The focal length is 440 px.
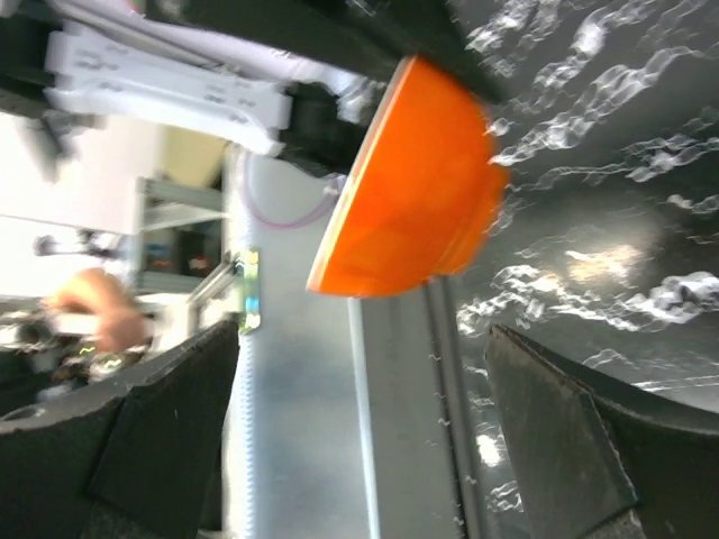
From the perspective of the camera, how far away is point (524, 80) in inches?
15.71

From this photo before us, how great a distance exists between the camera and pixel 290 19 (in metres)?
0.136

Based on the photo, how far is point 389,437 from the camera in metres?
0.478

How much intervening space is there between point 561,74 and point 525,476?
361 millimetres

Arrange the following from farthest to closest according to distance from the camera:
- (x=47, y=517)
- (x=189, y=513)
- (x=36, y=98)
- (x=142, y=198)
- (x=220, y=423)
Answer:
(x=142, y=198) > (x=36, y=98) > (x=220, y=423) > (x=189, y=513) > (x=47, y=517)

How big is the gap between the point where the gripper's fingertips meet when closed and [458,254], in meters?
0.055

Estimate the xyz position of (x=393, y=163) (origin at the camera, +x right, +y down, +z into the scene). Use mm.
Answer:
(10, -37, 145)

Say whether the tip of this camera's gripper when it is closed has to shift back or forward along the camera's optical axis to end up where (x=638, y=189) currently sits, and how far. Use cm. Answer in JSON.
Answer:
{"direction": "forward", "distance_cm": 15.8}

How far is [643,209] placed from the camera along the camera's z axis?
11.95 inches

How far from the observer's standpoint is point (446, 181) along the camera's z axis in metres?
0.155

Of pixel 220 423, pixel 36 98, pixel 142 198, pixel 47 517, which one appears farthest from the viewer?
pixel 142 198

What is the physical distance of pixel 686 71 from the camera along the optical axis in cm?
29.2

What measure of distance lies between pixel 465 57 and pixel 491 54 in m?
0.327

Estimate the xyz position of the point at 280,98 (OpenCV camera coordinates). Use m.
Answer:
(-0.083, -0.175, 0.436)

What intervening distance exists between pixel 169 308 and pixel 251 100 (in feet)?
3.081

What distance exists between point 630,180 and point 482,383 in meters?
0.203

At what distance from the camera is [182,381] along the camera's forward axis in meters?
0.105

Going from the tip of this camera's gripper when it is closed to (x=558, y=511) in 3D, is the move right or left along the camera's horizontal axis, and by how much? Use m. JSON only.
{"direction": "right", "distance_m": 0.043}

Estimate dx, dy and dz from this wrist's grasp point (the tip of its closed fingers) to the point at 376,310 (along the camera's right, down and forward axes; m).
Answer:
(0.017, 0.024, 0.376)

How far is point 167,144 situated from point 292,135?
6.722 feet

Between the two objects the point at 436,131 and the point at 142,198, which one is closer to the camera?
the point at 436,131

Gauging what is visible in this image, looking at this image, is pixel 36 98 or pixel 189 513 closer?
pixel 189 513

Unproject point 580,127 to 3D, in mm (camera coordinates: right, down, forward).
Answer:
(173, -118, 349)

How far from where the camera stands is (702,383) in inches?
10.38

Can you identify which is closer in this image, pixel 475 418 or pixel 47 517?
pixel 47 517

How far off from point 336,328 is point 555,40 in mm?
405

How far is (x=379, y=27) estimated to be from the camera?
0.148m
